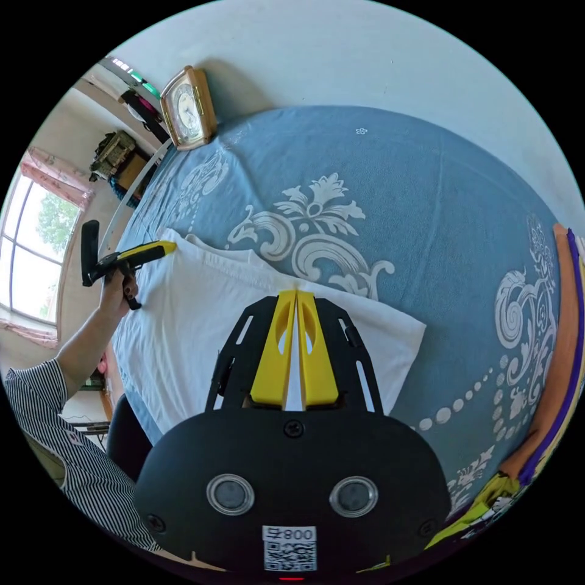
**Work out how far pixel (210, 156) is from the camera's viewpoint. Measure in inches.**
About 17.3 inches.

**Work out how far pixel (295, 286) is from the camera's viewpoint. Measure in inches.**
About 9.0 inches.

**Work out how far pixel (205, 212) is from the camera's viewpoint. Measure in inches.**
About 14.0 inches.

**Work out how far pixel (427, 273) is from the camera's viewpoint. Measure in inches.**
About 6.8 inches.

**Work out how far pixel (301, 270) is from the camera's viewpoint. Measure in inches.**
About 9.2 inches.

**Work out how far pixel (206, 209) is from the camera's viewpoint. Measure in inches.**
About 14.0 inches.

